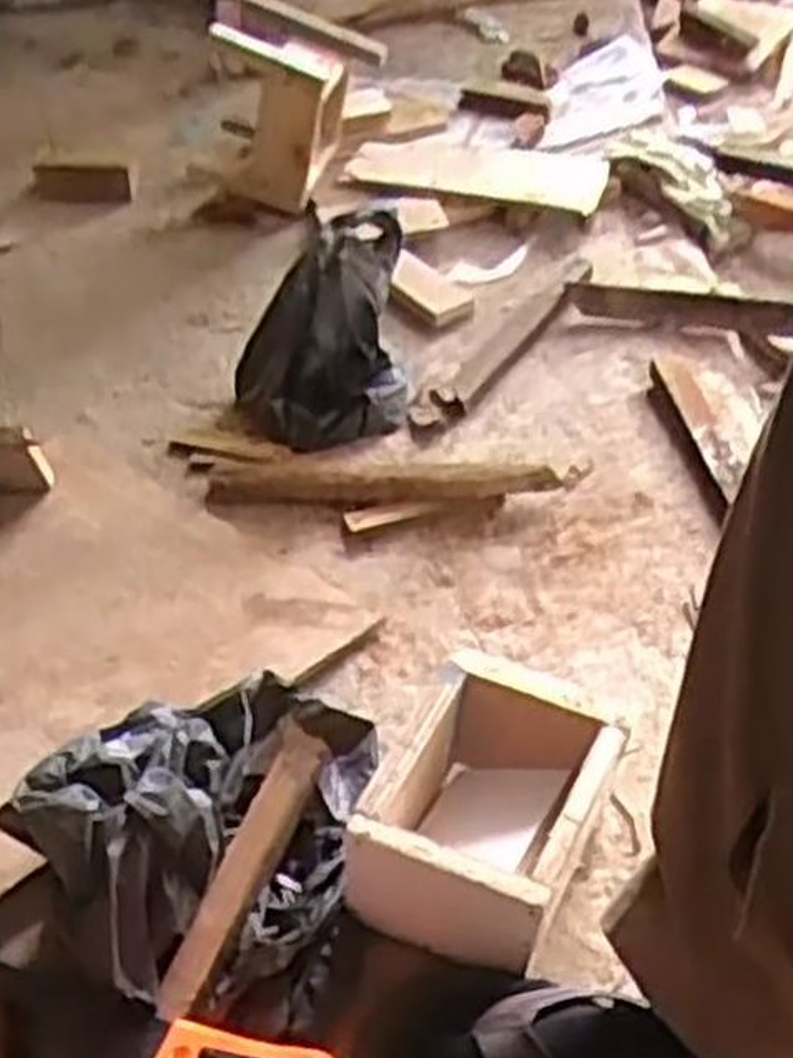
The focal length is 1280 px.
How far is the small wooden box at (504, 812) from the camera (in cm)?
80.0
